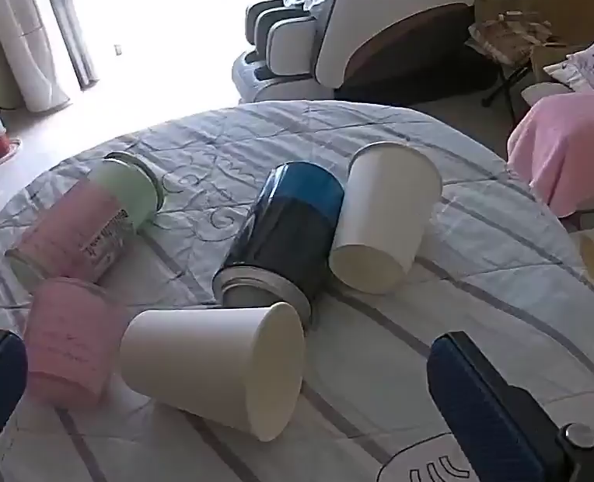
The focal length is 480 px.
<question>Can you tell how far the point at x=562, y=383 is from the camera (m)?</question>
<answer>0.249</answer>
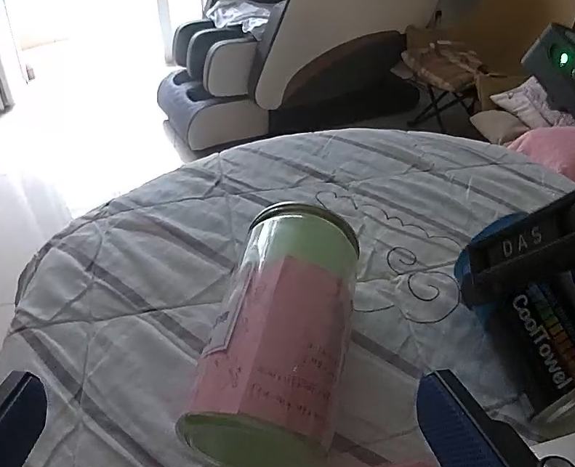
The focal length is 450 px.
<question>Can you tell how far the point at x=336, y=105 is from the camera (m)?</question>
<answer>1.854</answer>
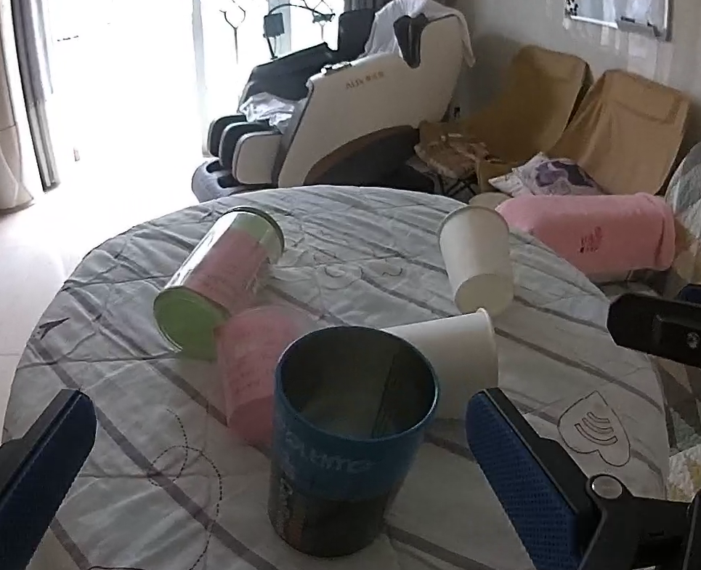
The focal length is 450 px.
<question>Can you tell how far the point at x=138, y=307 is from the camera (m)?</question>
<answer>0.358</answer>
